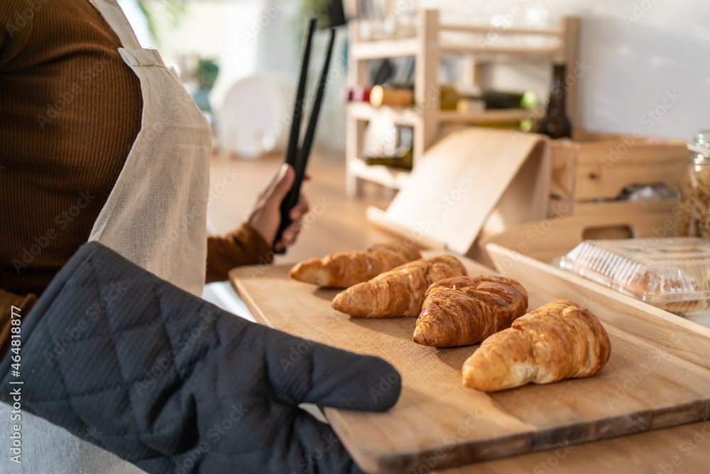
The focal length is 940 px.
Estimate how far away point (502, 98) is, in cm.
237.7
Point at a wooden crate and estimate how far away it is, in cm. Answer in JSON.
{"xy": [611, 166], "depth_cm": 182.0}
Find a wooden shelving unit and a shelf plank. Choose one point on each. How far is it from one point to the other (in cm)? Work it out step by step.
Wooden shelving unit: at (429, 84), depth ≈ 221.0 cm
Shelf plank: at (500, 50), depth ≈ 220.5 cm
Difference across the image ≈ 18.3 cm
Depth difference = 221.0 - 220.5 = 0.5 cm
Distance = √(difference across the image² + depth difference²) = √(18.3² + 0.5²) = 18.3 cm
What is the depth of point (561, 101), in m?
2.146
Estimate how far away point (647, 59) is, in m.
1.965
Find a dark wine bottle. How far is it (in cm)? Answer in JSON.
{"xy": [556, 108], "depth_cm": 214.5}
